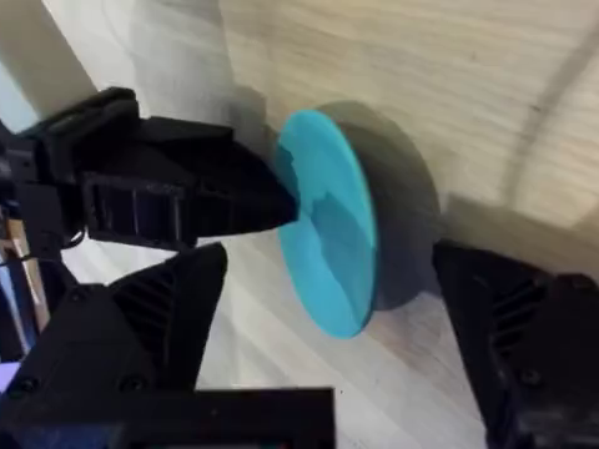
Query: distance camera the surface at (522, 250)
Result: 17.6 cm
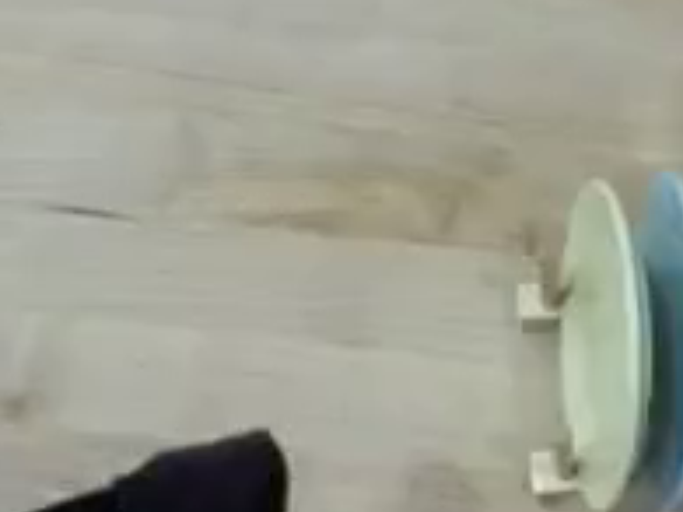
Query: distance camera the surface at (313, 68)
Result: 56.2 cm
